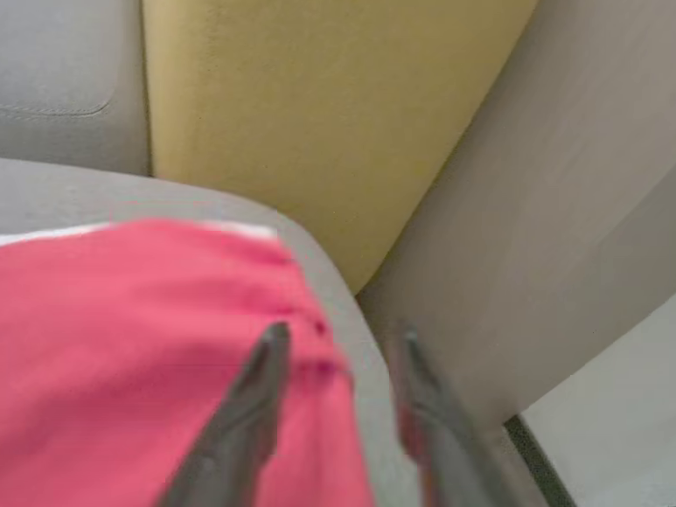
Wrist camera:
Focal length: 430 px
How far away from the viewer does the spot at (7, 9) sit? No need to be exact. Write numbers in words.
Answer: forty-seven centimetres
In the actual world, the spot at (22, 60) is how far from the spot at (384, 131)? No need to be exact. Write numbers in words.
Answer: thirty-five centimetres
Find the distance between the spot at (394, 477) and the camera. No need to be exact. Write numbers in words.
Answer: twenty-one centimetres
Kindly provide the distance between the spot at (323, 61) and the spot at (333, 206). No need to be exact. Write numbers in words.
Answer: fifteen centimetres
